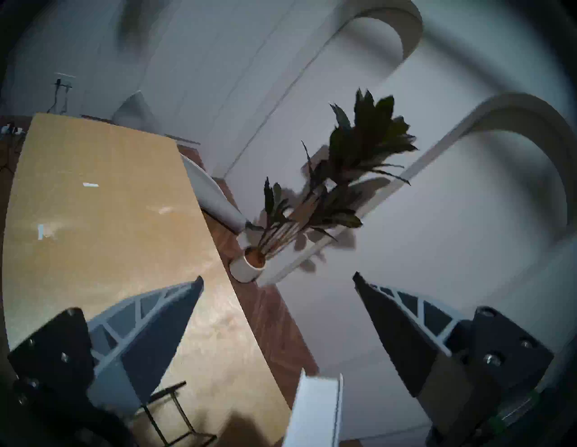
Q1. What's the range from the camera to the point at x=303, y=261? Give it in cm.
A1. 176.0 cm

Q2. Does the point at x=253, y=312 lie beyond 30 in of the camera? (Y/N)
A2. Y

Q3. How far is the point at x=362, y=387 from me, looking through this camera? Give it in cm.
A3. 120.7 cm

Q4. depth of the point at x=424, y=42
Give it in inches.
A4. 39.8 in

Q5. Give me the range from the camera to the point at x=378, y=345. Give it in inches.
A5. 53.2 in

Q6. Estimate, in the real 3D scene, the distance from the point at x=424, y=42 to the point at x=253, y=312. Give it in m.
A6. 2.063 m

